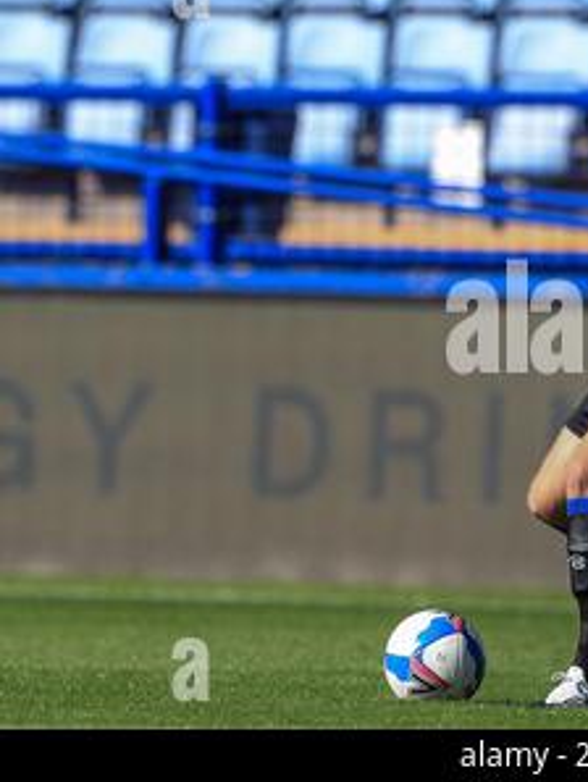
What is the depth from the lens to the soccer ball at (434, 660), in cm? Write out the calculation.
Edge pixels: (382, 657), (486, 657)
True size across the line of sight ≈ 27.7 cm
Size in pixels = 486 − 382 = 104 px
Focal length ≈ 3140 px
Distance = focal length × true size ÷ size in pixels = 3140 × 27.7 ÷ 104 = 836.3 cm
